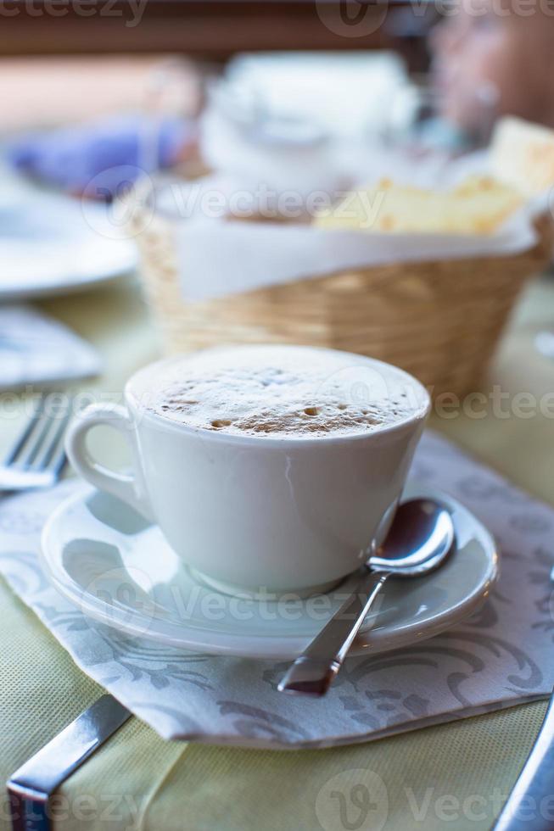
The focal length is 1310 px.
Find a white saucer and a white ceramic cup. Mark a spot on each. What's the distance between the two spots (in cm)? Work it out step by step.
White saucer: pixel (226, 623), depth: about 41.3 cm
White ceramic cup: pixel (258, 492), depth: about 42.0 cm
Offset across the image: about 4.2 cm
Depth offset = 42.0 - 41.3 = 0.7 cm
Total distance = sqrt(offset across the image^2 + depth offset^2) = sqrt(4.2^2 + 0.7^2) = 4.3 cm
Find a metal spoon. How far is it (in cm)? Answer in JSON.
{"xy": [393, 559], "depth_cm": 45.5}
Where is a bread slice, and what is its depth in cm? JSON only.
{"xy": [425, 208], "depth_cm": 61.6}
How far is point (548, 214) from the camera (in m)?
0.646
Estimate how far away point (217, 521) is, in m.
0.430
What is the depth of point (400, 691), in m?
0.403
